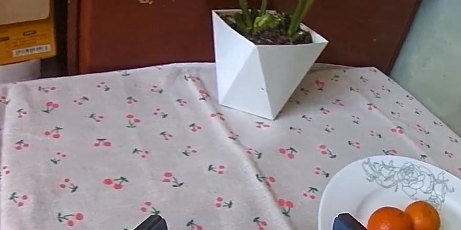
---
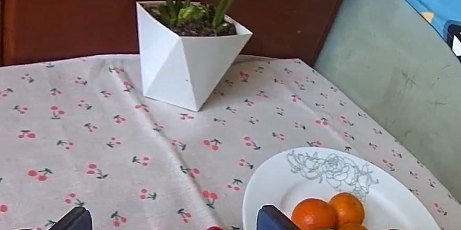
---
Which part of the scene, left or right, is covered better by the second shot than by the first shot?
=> right
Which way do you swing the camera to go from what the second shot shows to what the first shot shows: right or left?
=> left
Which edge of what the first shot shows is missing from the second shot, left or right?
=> left
